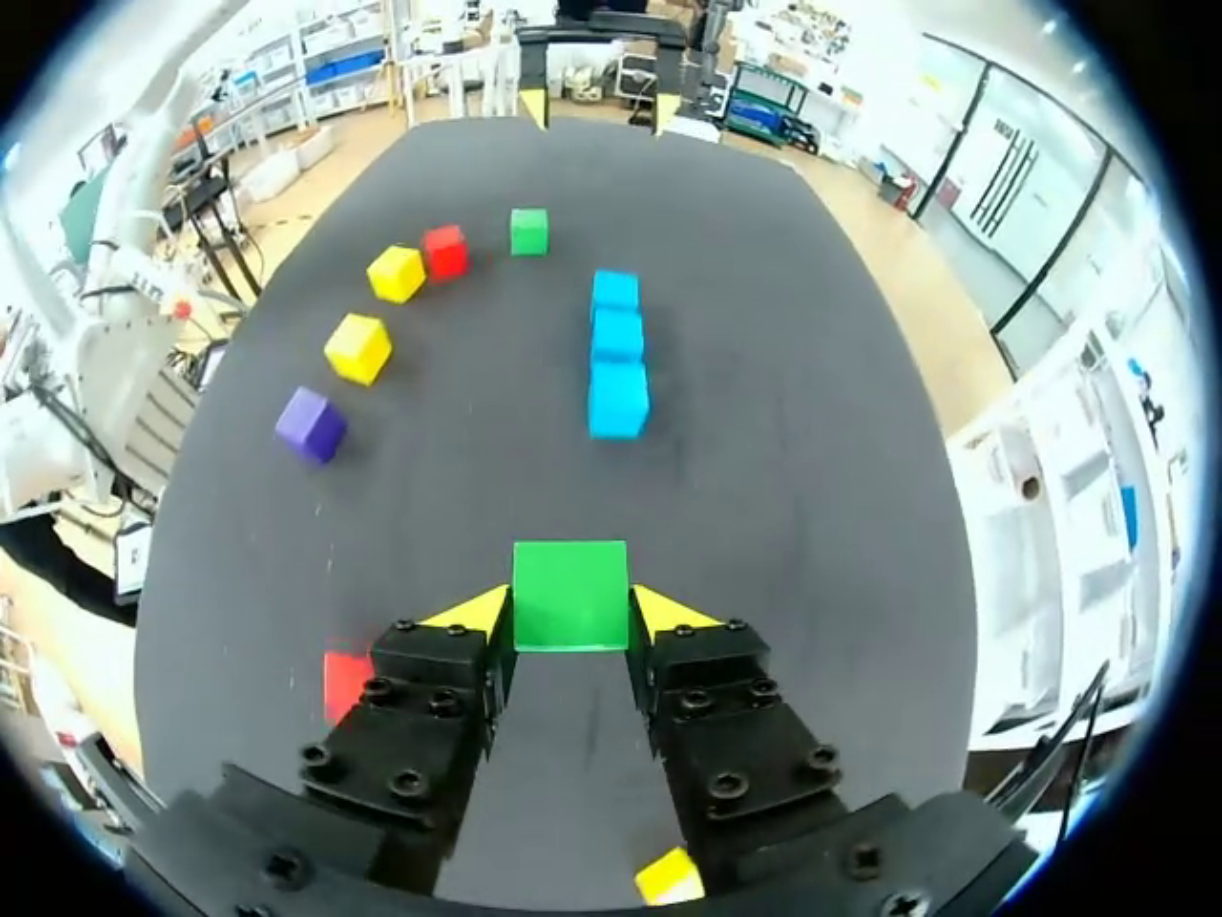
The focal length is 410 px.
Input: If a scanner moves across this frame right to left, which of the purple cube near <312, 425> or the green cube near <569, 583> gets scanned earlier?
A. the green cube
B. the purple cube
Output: A. the green cube
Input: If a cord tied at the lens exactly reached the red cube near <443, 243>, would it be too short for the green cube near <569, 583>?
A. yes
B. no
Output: B. no
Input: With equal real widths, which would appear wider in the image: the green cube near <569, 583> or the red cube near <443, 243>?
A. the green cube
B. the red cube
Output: A. the green cube
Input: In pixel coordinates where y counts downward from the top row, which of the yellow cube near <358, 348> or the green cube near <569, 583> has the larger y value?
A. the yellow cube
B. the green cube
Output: B. the green cube
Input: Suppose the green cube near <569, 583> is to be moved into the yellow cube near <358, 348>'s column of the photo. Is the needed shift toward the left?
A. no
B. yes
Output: B. yes
